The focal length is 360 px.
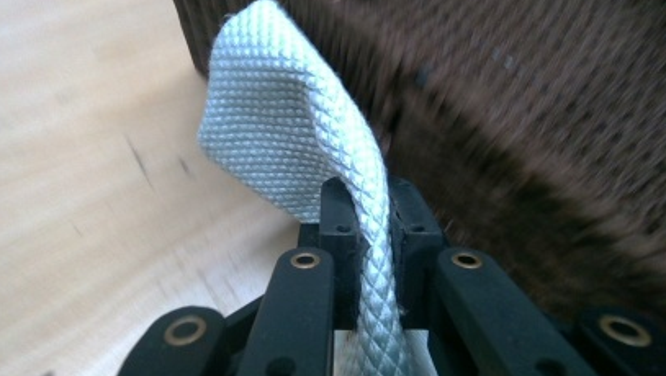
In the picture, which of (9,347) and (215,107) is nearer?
(215,107)

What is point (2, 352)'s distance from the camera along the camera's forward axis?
0.155 m

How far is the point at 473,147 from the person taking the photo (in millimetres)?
114

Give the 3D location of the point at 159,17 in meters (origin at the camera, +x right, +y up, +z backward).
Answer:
(-0.134, 0.132, -0.268)

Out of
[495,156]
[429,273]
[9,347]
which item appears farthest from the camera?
[9,347]

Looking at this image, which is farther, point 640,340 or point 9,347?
point 9,347

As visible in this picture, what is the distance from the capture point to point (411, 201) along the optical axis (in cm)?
9.0

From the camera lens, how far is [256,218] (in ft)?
0.644

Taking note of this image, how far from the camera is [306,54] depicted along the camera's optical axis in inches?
3.62

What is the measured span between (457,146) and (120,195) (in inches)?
7.04

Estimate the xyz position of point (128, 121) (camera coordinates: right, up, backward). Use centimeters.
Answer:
(-12.9, 4.2, -22.0)

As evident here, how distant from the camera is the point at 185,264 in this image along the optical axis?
0.593 ft

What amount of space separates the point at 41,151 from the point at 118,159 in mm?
46

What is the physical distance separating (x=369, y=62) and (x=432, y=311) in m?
0.086

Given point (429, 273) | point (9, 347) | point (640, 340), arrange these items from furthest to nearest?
1. point (9, 347)
2. point (429, 273)
3. point (640, 340)

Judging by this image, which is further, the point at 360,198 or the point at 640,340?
the point at 360,198

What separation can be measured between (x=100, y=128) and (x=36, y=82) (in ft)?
0.205

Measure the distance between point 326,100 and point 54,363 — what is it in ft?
0.559

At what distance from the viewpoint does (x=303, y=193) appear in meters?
0.131

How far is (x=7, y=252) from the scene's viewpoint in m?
0.175

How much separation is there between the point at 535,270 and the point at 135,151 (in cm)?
21.5

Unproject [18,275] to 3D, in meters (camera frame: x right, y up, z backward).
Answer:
(-0.155, -0.043, -0.171)

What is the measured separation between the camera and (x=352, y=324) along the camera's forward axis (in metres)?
0.079
